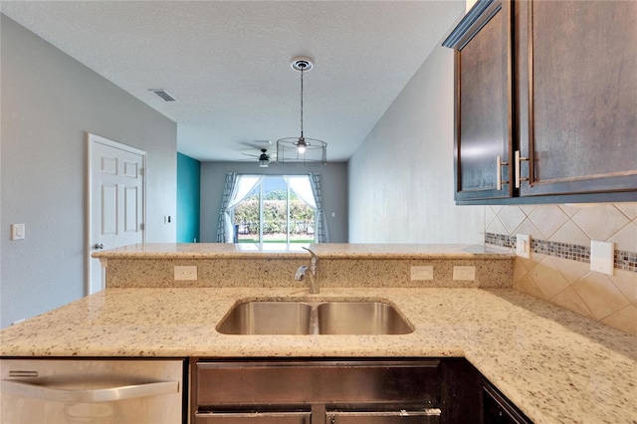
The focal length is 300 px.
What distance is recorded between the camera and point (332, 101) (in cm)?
333

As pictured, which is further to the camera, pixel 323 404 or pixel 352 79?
pixel 352 79

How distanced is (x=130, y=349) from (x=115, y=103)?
120 inches

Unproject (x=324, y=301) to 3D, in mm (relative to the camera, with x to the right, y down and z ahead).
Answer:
(29, 396, 1345)

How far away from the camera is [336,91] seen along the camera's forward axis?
3047mm

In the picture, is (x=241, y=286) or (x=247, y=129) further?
(x=247, y=129)

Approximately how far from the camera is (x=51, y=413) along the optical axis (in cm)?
85

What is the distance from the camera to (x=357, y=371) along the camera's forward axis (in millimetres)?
873

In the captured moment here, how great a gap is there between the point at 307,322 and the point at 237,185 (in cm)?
679

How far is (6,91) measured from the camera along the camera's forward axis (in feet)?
6.44

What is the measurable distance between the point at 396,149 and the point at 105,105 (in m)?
2.90

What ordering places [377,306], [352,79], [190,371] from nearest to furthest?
[190,371] < [377,306] < [352,79]

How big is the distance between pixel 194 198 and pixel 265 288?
21.3 feet

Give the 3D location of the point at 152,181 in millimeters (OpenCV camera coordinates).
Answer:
(-2098, -384, 3828)

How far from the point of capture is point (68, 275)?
8.15ft

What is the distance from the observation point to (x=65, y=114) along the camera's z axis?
244 cm

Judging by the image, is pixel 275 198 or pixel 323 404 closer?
pixel 323 404

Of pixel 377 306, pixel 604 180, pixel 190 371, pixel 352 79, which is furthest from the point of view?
pixel 352 79

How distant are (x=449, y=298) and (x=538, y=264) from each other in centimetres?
39

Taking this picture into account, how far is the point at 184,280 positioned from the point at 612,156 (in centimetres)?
157

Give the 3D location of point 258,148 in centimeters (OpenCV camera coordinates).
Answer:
(-118, -123, 591)

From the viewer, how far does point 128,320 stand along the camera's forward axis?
3.39 feet

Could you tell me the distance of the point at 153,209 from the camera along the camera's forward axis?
3.88 m
